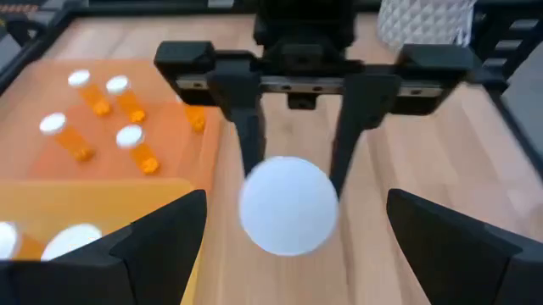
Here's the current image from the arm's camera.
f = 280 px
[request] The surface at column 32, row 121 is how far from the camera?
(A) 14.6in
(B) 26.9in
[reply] A
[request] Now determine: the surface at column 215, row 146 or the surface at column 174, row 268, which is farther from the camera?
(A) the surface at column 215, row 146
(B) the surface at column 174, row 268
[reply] A
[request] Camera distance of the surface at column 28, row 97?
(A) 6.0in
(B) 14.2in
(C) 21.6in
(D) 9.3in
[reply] B
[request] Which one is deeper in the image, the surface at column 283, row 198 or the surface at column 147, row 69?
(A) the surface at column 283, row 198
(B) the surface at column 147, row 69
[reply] B
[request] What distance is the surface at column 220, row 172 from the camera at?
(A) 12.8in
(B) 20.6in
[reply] A
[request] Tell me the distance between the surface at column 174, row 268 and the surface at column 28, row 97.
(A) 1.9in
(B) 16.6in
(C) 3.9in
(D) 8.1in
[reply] B
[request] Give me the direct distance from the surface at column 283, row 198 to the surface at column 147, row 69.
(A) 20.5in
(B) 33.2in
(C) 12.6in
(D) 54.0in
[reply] C
